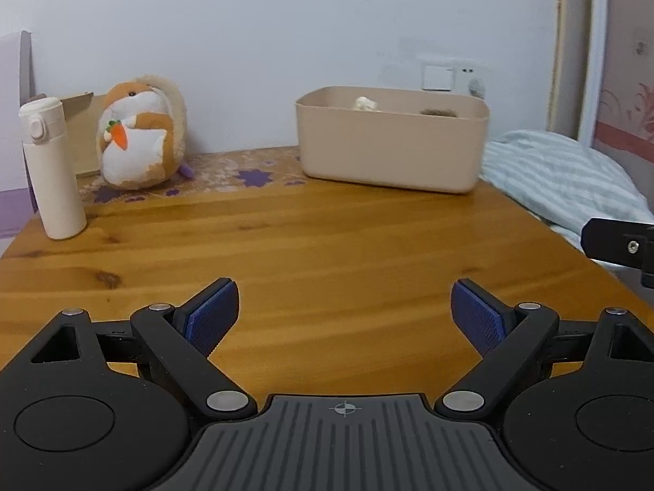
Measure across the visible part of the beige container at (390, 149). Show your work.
Physical size ≈ 27.1 cm
Edge pixels: (298, 127), (483, 146)
Apparent size = sqrt((483 - 298)^2 + (146 - 127)^2) = 186 px
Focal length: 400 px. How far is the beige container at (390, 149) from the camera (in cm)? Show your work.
Depth = focal length * physical size / apparent size = 400 * 27.1 / 186 = 58.3 cm
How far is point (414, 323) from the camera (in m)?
0.329
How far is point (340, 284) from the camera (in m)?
0.382
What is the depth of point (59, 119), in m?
0.395
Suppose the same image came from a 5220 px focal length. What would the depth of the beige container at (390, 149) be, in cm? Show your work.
Depth = focal length * physical size / apparent size = 5220 * 27.1 / 186 = 760.5 cm
